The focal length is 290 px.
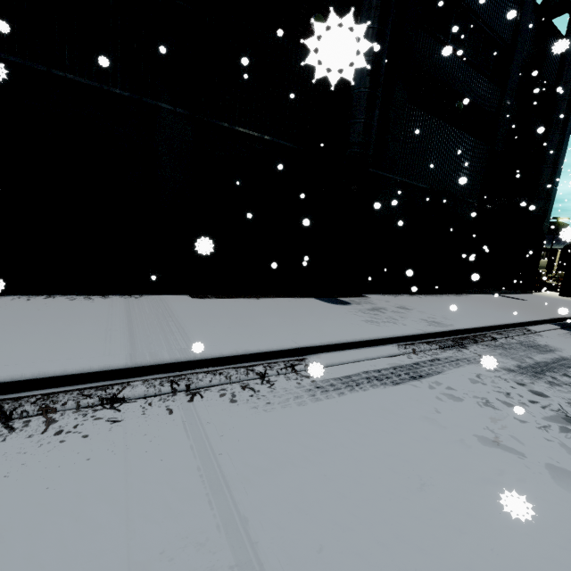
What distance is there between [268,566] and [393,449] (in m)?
1.78

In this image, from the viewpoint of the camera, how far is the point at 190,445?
9.27ft

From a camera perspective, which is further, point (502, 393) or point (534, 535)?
point (502, 393)

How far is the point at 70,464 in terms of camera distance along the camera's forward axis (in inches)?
97.0

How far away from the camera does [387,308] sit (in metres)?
9.59

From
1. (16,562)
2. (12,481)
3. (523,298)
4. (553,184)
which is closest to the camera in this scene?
(16,562)

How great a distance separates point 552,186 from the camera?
50.1 feet

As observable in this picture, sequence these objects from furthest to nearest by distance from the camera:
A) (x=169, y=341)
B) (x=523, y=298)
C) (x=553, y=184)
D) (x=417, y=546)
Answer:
(x=523, y=298) → (x=553, y=184) → (x=169, y=341) → (x=417, y=546)

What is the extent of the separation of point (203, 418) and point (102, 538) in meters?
1.39

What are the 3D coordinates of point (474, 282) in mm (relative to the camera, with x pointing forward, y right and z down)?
(16281, 10761, -178)

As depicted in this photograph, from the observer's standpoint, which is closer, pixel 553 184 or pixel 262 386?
pixel 262 386

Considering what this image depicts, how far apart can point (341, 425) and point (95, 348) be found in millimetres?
3583

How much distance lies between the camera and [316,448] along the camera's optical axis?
298cm

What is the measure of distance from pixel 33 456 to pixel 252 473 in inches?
75.8

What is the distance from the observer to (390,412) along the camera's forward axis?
12.5ft

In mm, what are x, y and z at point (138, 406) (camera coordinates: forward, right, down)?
(3355, -1725, 1421)

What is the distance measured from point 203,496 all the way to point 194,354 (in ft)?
7.02

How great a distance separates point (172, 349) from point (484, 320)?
31.3ft

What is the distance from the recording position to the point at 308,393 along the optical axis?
4.09 m

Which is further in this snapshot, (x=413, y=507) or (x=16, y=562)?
(x=413, y=507)

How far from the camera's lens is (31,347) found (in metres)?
3.98

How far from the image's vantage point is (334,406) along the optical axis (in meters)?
3.80

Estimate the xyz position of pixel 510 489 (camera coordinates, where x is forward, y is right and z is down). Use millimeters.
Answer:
(2701, 2131, 1929)
